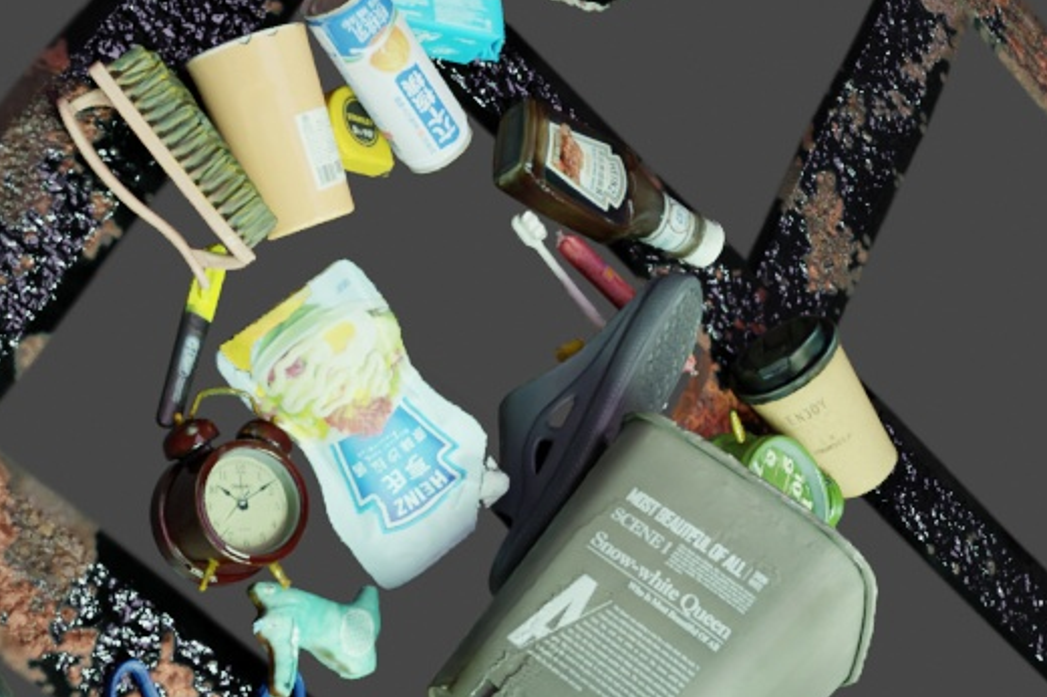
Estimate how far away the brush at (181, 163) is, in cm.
110.9
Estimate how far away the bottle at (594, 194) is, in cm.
135.1
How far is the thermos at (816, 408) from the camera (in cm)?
140.5
